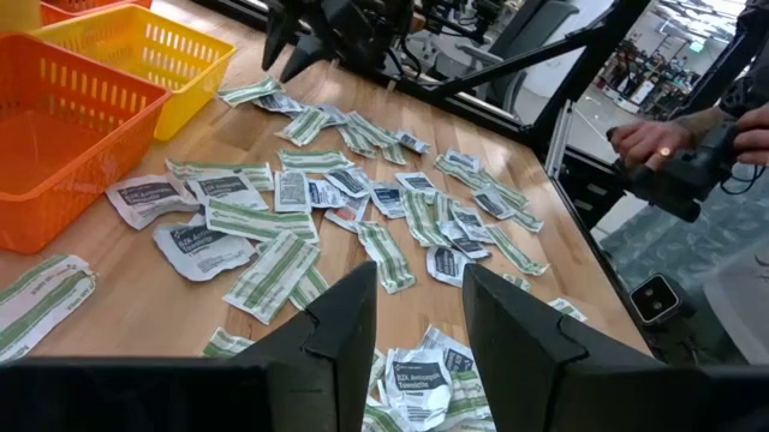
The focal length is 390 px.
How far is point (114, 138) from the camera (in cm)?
24.3
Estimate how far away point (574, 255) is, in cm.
50.9
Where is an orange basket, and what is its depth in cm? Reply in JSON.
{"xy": [78, 108], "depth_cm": 31.0}
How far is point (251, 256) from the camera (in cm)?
29.0
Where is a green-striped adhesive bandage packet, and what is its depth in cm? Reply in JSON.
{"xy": [257, 294], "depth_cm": 26.7}
